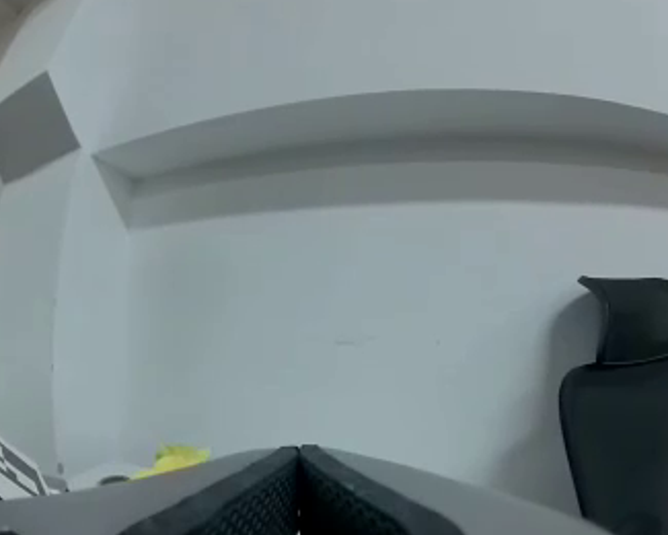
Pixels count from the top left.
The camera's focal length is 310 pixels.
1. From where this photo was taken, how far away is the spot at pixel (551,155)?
About 63.3 cm.
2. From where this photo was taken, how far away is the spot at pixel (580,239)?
About 58.9 cm.
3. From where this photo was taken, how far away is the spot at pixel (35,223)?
About 56.0 cm.
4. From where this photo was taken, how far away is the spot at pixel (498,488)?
About 50.6 cm.
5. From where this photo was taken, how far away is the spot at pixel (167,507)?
About 5.6 cm.
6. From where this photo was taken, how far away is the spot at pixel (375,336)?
About 60.0 cm.
